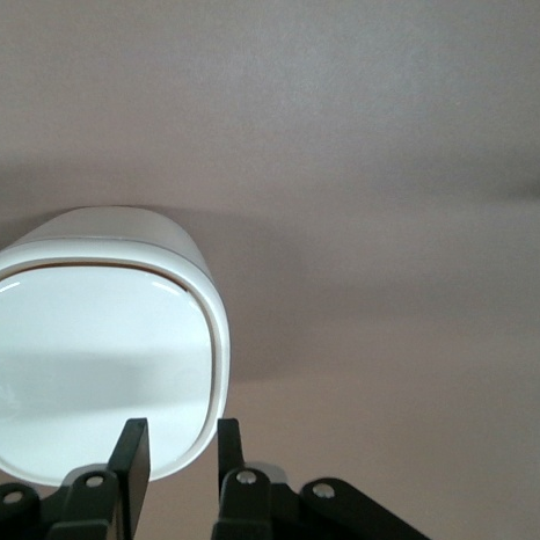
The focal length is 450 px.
the trash can at pixel <88, 359> alignment move from the tool axis	left by 49 mm / up by 9 mm
TCP approach offset of the trash can at pixel <88, 359>	53 mm
